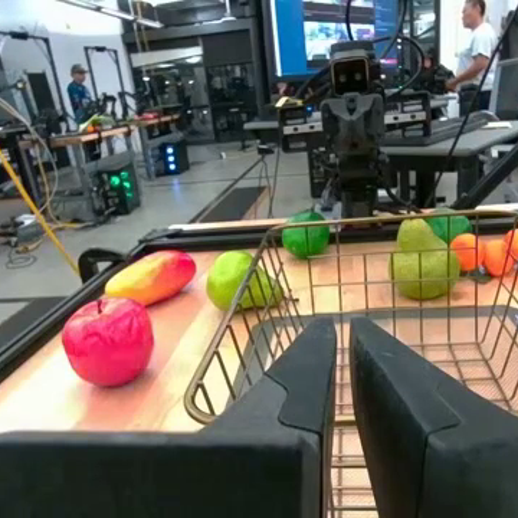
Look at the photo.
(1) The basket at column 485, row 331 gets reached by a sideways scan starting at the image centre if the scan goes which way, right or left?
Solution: right
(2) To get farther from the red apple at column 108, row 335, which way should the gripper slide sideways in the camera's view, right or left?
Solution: right
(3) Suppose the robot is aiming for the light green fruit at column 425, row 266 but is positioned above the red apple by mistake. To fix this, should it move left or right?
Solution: right
